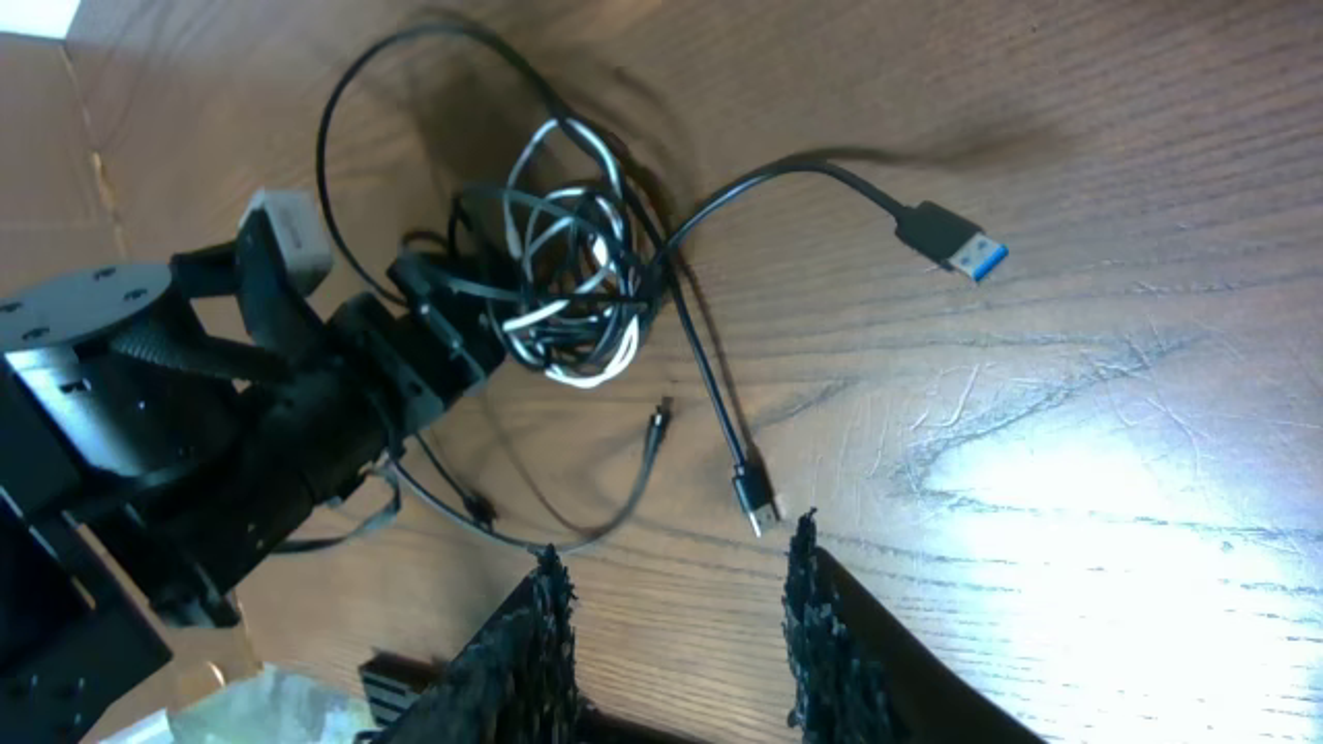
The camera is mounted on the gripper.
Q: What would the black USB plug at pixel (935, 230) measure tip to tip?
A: 37 mm
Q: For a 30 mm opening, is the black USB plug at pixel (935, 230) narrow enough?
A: yes
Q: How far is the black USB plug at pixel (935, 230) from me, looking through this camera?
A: 243 mm
